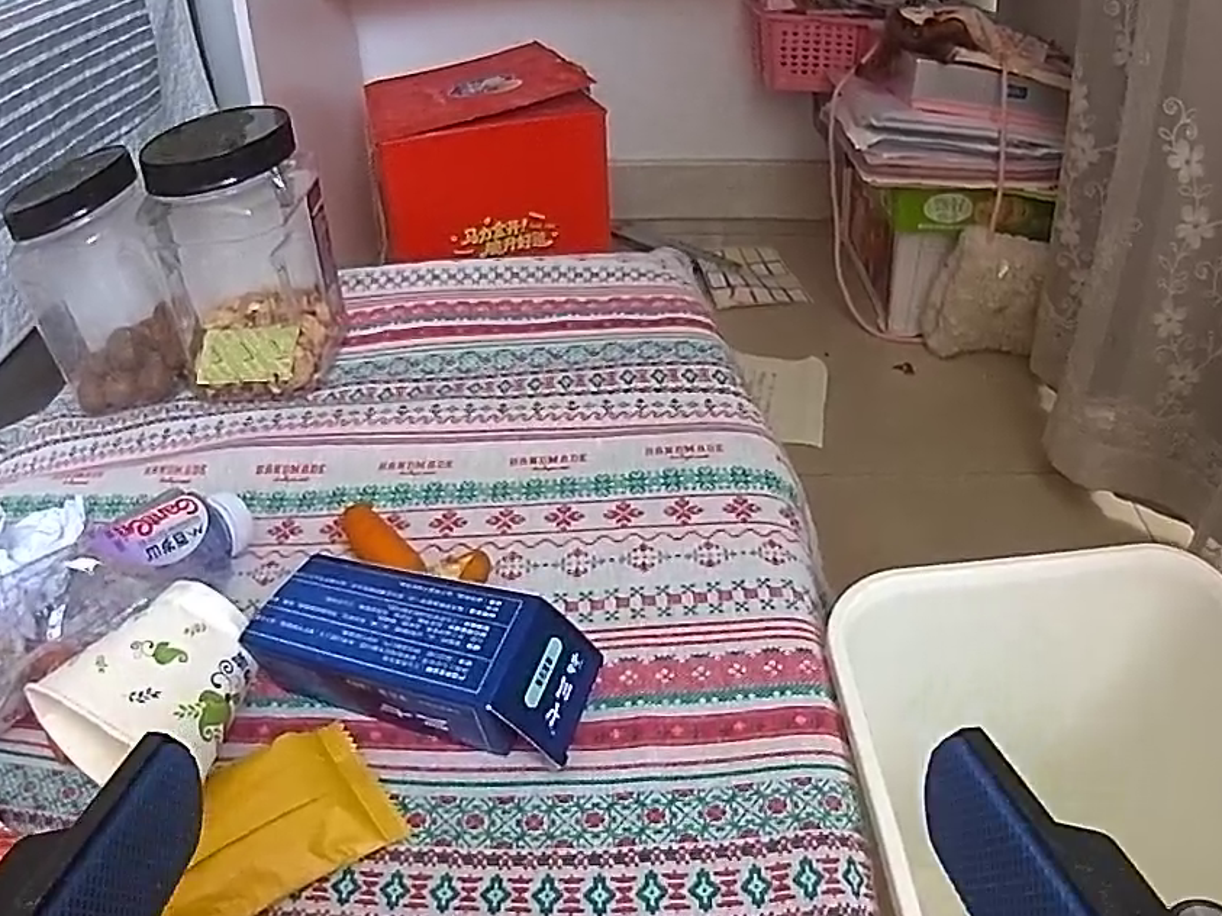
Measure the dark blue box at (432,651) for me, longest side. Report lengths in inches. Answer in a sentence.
Tip to tip, the dark blue box at (432,651) measures about 5.3 inches.
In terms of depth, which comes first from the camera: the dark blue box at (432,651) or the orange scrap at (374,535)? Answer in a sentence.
Checking the dark blue box at (432,651) against the orange scrap at (374,535), the one with less depth is the dark blue box.
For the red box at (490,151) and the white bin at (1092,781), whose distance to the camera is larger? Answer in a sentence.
Given the red box at (490,151) and the white bin at (1092,781), the farther one from the lens is the red box.
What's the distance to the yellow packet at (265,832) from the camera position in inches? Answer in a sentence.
The yellow packet at (265,832) sits 11.4 inches from the camera.
